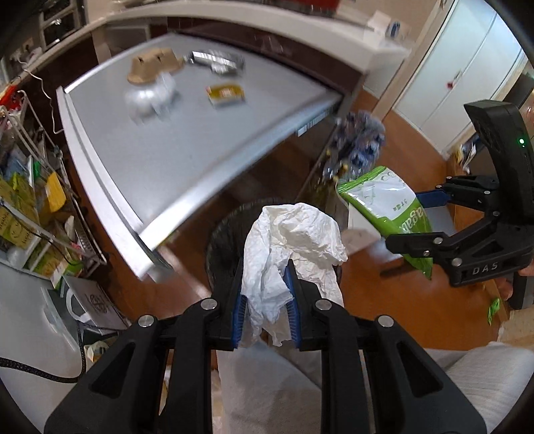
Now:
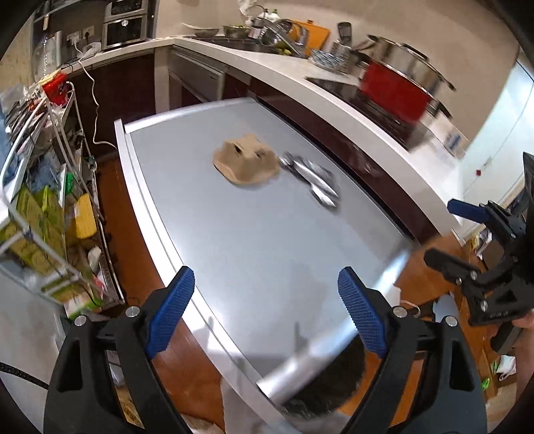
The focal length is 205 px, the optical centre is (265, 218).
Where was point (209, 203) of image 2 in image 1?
[119, 102]
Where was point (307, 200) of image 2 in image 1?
[208, 78]
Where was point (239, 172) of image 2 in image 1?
[144, 74]
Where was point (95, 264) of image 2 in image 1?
[72, 232]
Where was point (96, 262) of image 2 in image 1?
[72, 230]
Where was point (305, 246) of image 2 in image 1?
[198, 103]
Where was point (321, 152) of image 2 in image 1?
[231, 48]
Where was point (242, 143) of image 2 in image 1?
[145, 54]
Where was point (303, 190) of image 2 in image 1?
[205, 73]
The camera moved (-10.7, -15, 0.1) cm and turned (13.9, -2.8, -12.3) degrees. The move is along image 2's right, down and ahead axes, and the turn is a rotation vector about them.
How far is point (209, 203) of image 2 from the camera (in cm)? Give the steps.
Same point in image 1: (119, 102)
Lens distortion: too large to triangulate
Depth ≈ 28.5 cm
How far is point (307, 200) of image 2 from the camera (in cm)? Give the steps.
Same point in image 1: (208, 78)
Lens distortion: too large to triangulate
Depth ≈ 32.8 cm
